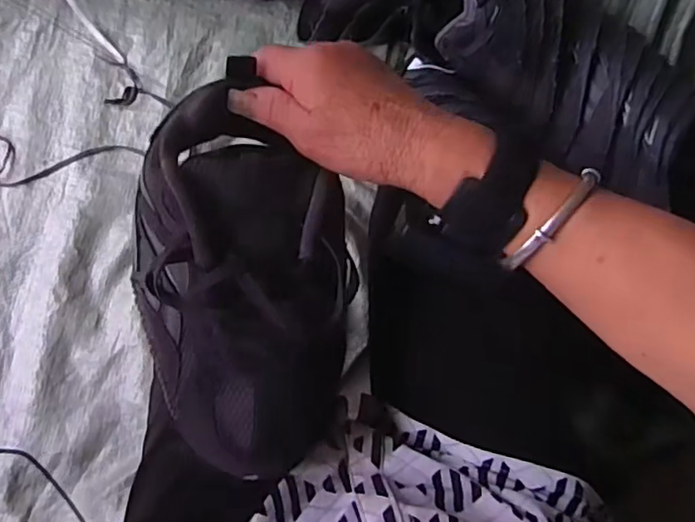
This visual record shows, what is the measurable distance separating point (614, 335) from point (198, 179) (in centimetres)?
22.8

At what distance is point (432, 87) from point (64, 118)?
507 millimetres

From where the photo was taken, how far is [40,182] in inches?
31.48

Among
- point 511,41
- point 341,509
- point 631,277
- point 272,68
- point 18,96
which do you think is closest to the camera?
point 631,277

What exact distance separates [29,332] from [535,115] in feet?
2.35

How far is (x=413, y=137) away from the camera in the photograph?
0.30m

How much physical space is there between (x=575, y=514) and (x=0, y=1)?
0.93 metres

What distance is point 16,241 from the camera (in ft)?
2.55

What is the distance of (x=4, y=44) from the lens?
811mm

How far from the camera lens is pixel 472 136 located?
29.5cm

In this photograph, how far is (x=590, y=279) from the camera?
0.30 meters

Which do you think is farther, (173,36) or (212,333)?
(173,36)

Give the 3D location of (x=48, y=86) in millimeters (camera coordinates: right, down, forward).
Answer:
(-422, -247, 818)

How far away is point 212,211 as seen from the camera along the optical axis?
317 mm

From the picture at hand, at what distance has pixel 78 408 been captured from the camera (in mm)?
752

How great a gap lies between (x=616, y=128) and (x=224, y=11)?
55.7 centimetres

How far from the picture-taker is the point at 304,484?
392mm

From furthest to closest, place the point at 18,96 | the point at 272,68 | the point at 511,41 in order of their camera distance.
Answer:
the point at 18,96 → the point at 511,41 → the point at 272,68

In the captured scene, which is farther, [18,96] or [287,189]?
[18,96]

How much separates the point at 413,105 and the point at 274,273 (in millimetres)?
118

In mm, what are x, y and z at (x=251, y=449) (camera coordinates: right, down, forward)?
(-57, 111, 348)

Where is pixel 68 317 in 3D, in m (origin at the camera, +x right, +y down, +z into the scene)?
(-0.366, 0.075, 0.761)

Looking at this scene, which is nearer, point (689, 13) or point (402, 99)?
point (402, 99)
